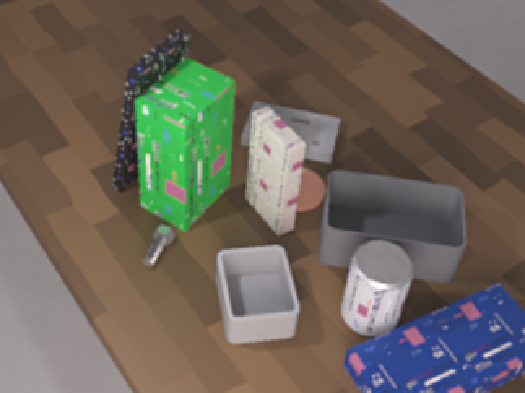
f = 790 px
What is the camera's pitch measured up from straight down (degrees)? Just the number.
42
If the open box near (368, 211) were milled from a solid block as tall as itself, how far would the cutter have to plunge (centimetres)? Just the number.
6.9
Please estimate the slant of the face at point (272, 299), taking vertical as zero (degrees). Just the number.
90
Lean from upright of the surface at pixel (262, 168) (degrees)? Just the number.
0
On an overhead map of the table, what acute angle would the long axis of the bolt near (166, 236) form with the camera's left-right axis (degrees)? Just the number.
70
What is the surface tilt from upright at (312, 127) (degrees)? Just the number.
87
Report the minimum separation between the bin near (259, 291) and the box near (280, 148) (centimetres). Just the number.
5.8
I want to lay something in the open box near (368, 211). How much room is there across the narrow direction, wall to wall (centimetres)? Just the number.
10.5
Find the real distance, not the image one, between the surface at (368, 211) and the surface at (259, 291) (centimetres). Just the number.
21.8
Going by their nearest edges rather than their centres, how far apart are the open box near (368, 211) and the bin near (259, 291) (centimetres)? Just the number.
6.0
